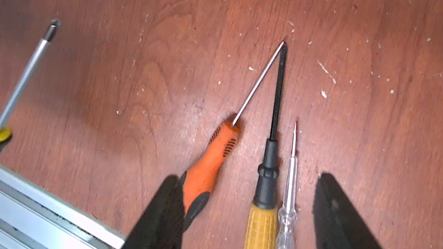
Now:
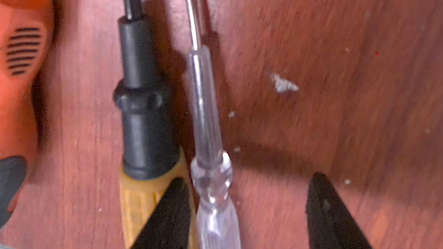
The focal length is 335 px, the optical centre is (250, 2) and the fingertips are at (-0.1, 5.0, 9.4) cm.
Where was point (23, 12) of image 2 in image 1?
[233, 131]
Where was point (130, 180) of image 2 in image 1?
[256, 208]
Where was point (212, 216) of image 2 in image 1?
[284, 239]
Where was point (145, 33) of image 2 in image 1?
[274, 146]
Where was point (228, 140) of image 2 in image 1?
[296, 202]
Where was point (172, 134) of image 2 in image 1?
[275, 192]
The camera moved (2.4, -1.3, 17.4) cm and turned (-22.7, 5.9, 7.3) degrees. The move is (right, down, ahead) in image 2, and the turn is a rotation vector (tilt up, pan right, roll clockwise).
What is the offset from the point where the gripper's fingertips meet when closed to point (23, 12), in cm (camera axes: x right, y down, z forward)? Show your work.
Same point in image 1: (233, 131)
Lens distortion: small
Without the rotation = (233, 131) rotated by (22.7, -5.9, -7.3) degrees = (208, -4)
Shift in x = 208 − 23 = 185 px
Pixels from centre = 208 − 250 = -42 px
Depth = (focal length × move right − pixels from centre × move ahead) ÷ shift = (335 × 2.4 − (-42) × 17.4) ÷ 185 = (804 − (-730.8)) ÷ 185 = 1534.8 ÷ 185 = 8.3 cm
Right of the camera = (x − centre x) × depth ÷ focal length = (23 − 250) × 8.3 ÷ 335 = -5.6 cm
Down from the camera = (y − centre y) × depth ÷ focal length = (12 − 2) × 8.3 ÷ 335 = 0.2 cm
From the fingertips = (right, down, depth) − fingertips = (-5.6, 0.2, 8.3) − (-0.1, 5.0, 9.4) = (-5.5, -4.8, -1.1) cm
Between the fingers? no
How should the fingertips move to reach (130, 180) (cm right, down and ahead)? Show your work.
Same point in image 1: (256, 208)
Lens distortion: small, but non-square pixels can throw off triangulation
Depth ≈ 9.5 cm
Right of the camera ≈ -3.4 cm
Down from the camera ≈ 4.7 cm
From the fingertips = (right, down, depth) − fingertips = (-3.4, 4.7, 9.5) − (-0.1, 5.0, 9.4) = (-3.3, -0.3, 0.1) cm
Between the fingers? maybe
